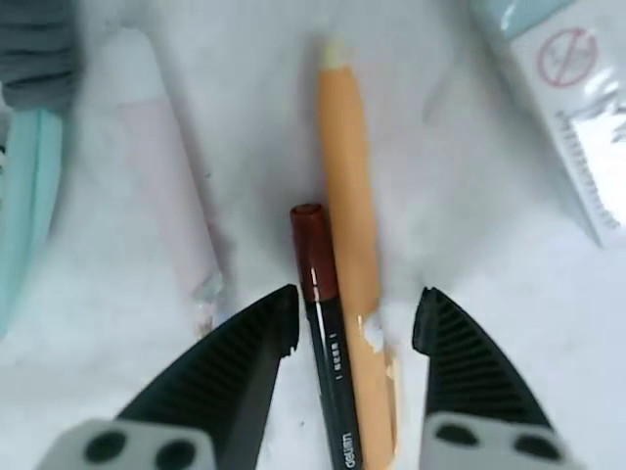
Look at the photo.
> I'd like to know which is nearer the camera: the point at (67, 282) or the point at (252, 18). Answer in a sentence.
In this photo, of the point at (67, 282) and the point at (252, 18), the one closer to the camera is the point at (252, 18).
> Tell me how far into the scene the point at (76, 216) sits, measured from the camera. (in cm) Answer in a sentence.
The range from the camera to the point at (76, 216) is 13.7 cm.
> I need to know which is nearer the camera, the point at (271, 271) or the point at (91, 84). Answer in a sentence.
Comparing the point at (271, 271) with the point at (91, 84), the nearer to the camera is the point at (91, 84).
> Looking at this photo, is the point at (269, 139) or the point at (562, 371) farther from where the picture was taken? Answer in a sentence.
In terms of distance to the camera, between the point at (269, 139) and the point at (562, 371) the larger belongs to the point at (562, 371).
